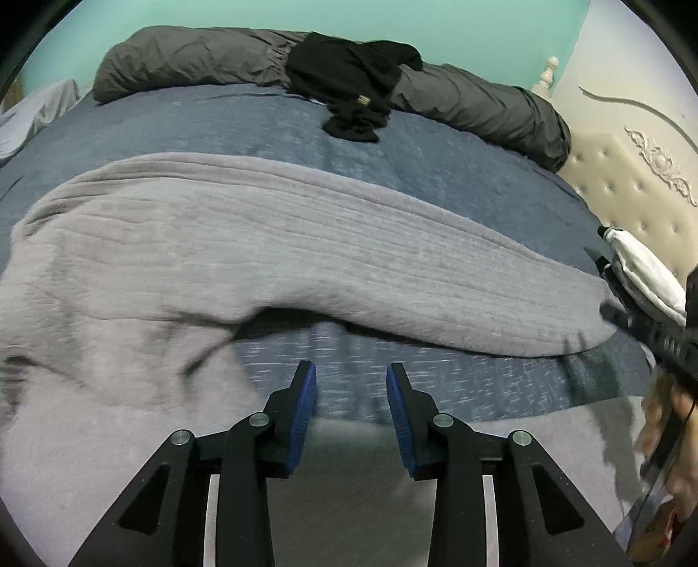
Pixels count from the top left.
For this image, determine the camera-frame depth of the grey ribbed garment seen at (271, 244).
7.5 inches.

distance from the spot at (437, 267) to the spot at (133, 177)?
12.6 inches.

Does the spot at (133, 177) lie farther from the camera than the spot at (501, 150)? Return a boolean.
False

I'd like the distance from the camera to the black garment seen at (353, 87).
20.8 inches.

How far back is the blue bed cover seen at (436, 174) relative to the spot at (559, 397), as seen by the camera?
8.1 inches.

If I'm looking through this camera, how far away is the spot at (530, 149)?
28.7 inches.

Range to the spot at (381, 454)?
5.4 inches.

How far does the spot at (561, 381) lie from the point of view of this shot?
8.7 inches.

